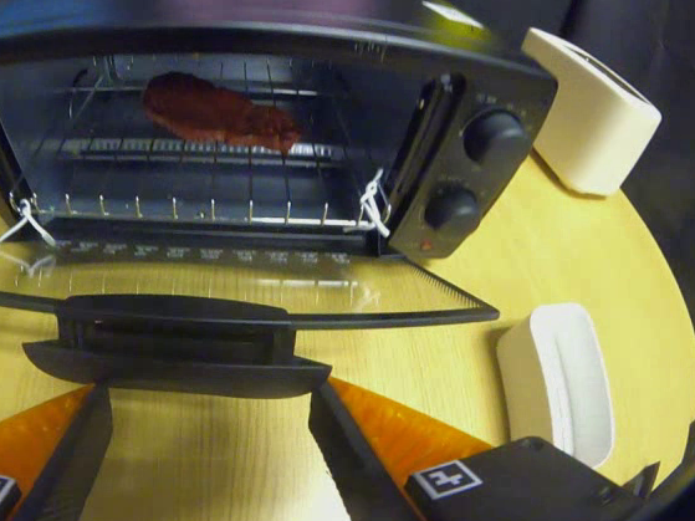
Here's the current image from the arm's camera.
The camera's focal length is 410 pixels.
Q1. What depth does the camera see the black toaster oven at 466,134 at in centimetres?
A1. 20.1 cm

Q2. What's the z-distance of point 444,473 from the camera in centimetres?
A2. 8.3 cm

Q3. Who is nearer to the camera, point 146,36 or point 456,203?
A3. point 146,36

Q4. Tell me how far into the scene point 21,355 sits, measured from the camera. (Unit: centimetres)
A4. 18.3 cm

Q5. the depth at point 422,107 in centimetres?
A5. 19.5 cm

